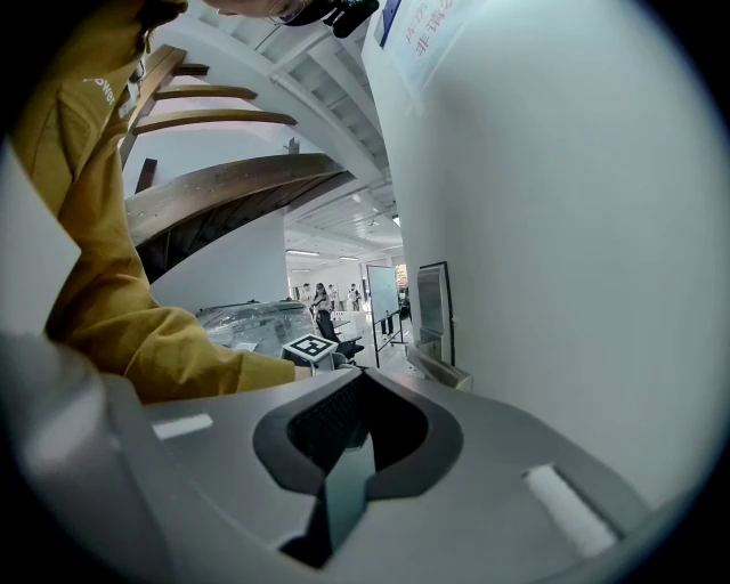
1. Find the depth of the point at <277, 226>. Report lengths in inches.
85.0 in
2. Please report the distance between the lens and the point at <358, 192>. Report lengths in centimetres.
194.8 cm
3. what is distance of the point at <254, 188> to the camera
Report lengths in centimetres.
70.6 cm
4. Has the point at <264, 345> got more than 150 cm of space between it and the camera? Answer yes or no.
No
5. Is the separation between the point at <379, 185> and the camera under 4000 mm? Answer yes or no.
Yes
